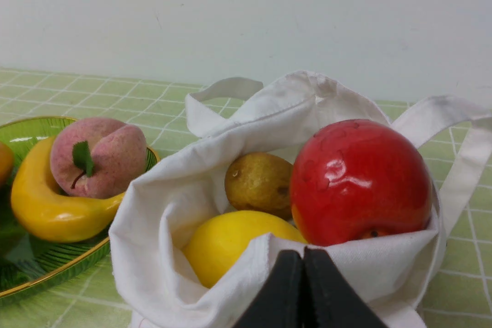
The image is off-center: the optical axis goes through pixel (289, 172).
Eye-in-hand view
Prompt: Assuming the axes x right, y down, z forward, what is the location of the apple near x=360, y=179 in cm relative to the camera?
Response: (3.7, 0.4, 21.7)

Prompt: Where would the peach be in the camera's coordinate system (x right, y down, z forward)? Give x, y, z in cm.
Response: (-15.1, -3.0, 35.9)

